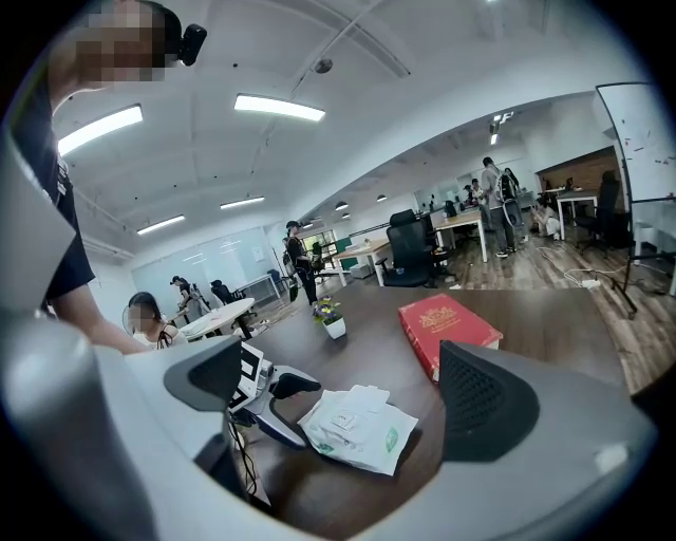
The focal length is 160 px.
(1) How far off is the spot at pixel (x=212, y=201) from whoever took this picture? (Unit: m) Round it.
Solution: 4.24 metres
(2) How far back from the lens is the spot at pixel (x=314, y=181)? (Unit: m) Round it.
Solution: 4.12 metres
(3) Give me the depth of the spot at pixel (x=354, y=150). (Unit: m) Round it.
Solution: 2.92 metres
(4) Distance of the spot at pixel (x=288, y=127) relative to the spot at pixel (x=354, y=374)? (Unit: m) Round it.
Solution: 4.18 metres
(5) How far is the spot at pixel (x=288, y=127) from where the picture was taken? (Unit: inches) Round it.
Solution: 108 inches
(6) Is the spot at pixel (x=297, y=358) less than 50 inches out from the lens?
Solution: yes
